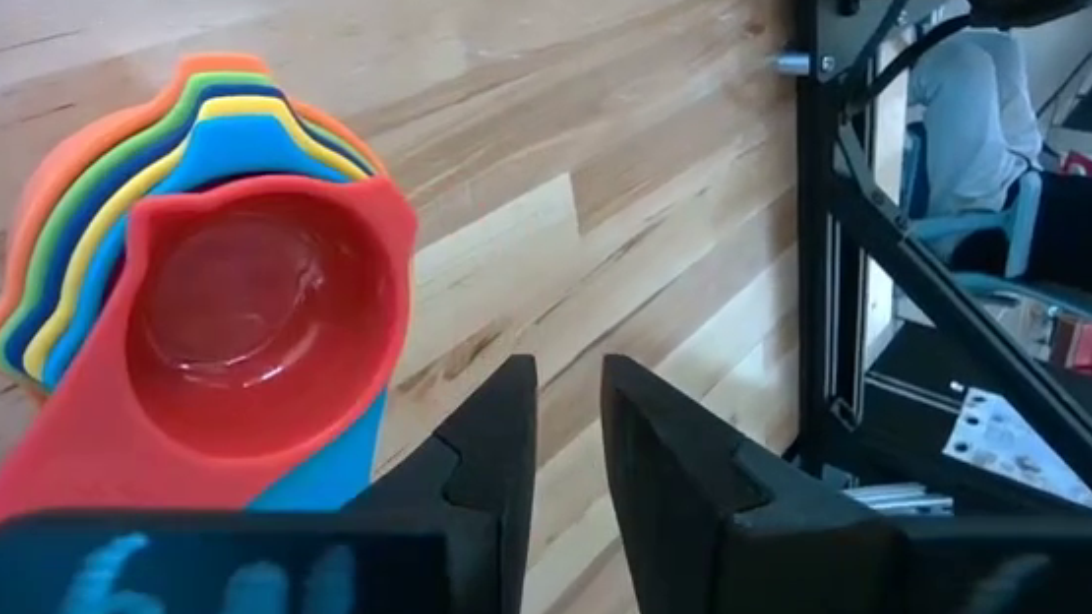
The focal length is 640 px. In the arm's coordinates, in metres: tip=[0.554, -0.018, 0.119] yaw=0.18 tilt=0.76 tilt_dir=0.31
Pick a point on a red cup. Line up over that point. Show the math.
Red cup: at (258, 317)
Where the gripper would land: (390, 310)
Gap right in the image ≈ -0.025 m
Gap up in the image ≈ 0.001 m
Image right, in the arm's axes = (cos(yaw), sin(yaw)) = (cos(0.18), sin(0.18)) = (0.984, 0.179)
Image up, in the arm's axes = (-sin(yaw), cos(yaw)) = (-0.179, 0.984)
Move = gap right · image right + gap up · image up = -0.025 · (0.984, 0.179) + 0.001 · (-0.179, 0.984) = (-0.025, -0.003) m
Goal = tip + move = (0.554, -0.018) + (-0.025, -0.003) = (0.529, -0.021) m
Length of the move = √((-0.025)² + (-0.003)²) = 0.025 m
Lined up to begin with (within 0.02 m)? 0.025 ≥ 0.02, so no
